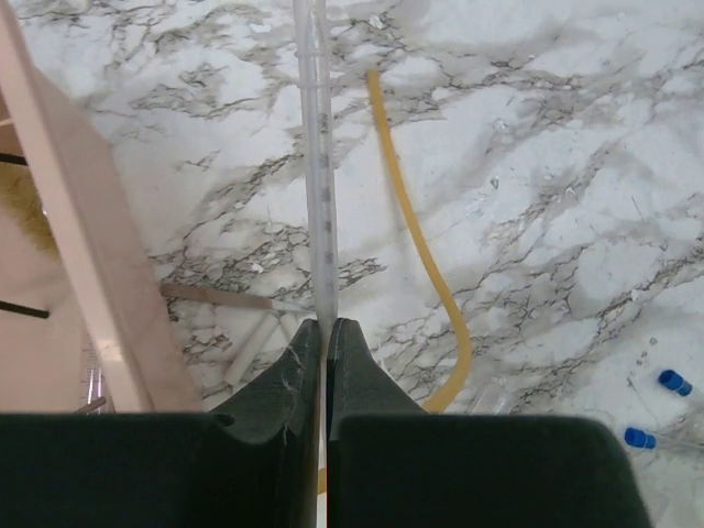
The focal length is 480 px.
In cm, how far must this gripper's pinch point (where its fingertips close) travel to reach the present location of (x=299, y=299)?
19.6

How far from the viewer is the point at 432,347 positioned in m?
0.343

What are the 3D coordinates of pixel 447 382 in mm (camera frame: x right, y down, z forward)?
(69, 85, 342)

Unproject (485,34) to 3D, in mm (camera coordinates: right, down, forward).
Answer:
(102, -175, 362)

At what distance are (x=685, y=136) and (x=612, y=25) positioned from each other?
0.337 ft

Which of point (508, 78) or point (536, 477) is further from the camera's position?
point (508, 78)

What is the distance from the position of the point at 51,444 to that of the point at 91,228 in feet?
0.732

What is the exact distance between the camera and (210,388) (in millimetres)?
336

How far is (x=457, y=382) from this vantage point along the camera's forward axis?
342 mm

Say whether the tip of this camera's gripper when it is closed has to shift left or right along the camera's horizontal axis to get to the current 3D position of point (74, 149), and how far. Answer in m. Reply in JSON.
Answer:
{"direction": "left", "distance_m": 0.141}

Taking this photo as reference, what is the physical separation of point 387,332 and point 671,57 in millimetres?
306

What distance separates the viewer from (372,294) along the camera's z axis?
0.345m

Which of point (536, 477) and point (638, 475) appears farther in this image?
point (638, 475)

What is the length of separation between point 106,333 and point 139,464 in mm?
185

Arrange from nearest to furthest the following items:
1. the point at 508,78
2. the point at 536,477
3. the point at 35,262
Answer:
the point at 536,477, the point at 35,262, the point at 508,78

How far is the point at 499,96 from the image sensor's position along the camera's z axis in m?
0.359

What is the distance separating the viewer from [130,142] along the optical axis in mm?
348

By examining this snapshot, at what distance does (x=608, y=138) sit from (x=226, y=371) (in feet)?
1.092

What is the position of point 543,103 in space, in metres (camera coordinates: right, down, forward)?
(0.145, -0.121, 0.360)

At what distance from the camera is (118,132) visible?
1.141 ft

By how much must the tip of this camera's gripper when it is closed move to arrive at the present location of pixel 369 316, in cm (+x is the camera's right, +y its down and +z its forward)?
(1.9, 1.7, 19.5)

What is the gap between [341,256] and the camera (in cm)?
34.7

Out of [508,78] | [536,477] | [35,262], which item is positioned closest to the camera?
[536,477]

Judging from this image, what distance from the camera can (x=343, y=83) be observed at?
14.01 inches

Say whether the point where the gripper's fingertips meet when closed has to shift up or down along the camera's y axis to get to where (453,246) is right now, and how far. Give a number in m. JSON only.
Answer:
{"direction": "up", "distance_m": 0.033}

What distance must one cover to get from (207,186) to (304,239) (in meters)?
0.080
